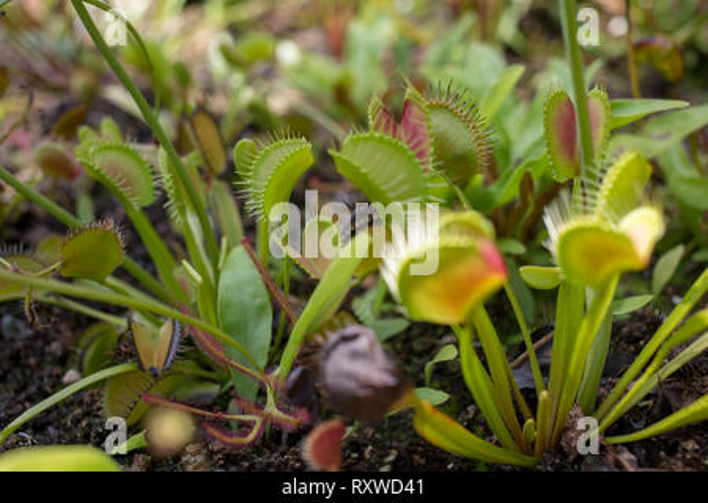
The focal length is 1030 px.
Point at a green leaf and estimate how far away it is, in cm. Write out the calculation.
Pixel: (244, 313)
Endpoints: (238, 245), (252, 400)
Span in the image = sqrt((252 - 238)^2 + (400 - 245)^2) = 156 px
Actual span: about 4.1 cm
Depth = focal length * actual span / span in the image = 1030 * 4.1 / 156 = 27.1 cm
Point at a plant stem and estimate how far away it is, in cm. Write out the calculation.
Pixel: (582, 352)
Endpoints: (551, 444), (614, 275)
Span in the image = sqrt((614 - 551)^2 + (444 - 275)^2) = 180 px
Actual span: about 3.9 cm
Depth = focal length * actual span / span in the image = 1030 * 3.9 / 180 = 22.3 cm
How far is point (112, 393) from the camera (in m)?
0.27
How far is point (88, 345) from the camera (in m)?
0.29
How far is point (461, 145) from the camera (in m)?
0.25
